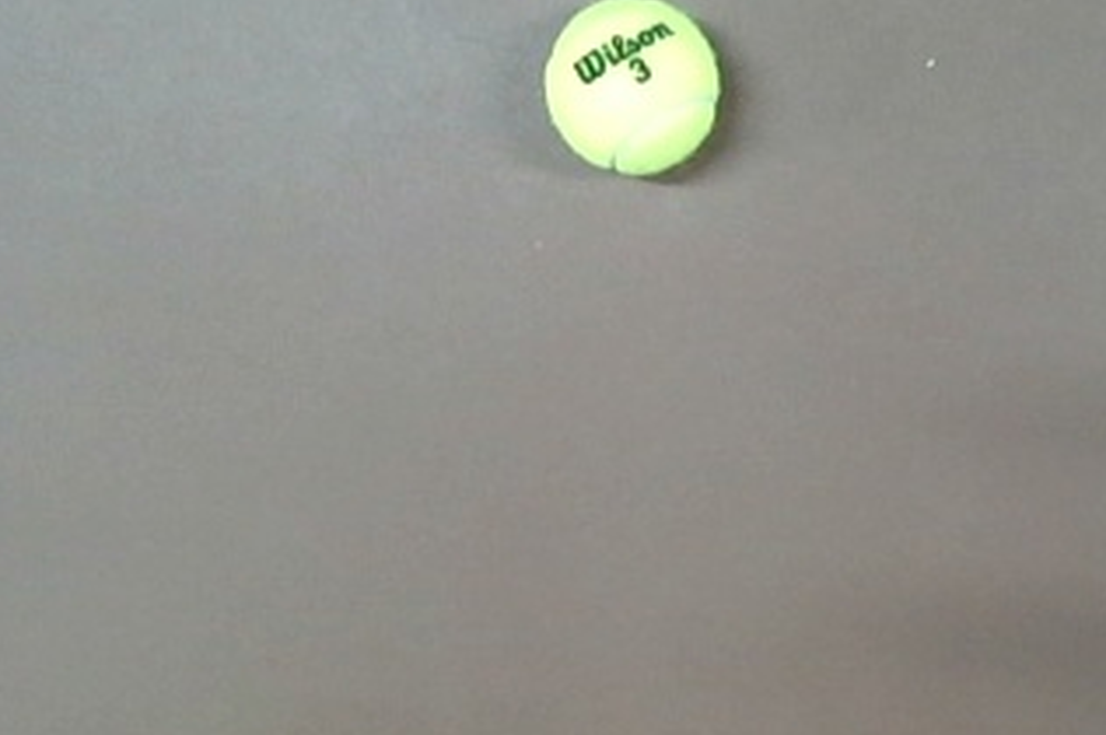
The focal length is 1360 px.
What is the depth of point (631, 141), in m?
0.536
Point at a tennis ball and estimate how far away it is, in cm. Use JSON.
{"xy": [628, 68], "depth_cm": 52.3}
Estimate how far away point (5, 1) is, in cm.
58.2
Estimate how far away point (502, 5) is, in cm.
57.5
